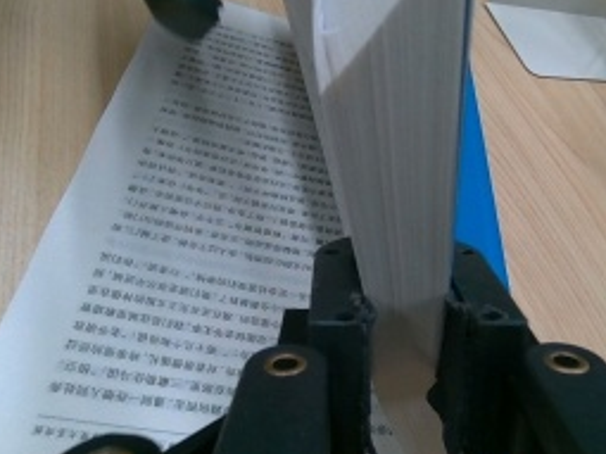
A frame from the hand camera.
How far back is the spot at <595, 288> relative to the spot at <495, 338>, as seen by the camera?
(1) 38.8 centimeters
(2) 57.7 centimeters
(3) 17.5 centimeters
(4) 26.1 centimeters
3
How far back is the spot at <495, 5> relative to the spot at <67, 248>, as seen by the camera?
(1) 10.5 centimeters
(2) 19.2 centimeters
2
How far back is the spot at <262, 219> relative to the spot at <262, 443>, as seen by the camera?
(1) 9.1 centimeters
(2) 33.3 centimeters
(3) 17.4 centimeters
3
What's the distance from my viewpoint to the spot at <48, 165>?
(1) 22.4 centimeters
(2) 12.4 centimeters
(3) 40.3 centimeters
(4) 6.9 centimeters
1
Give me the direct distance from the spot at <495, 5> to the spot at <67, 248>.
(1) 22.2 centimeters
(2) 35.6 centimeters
2
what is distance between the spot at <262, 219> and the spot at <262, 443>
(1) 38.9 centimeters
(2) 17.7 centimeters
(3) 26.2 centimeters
2
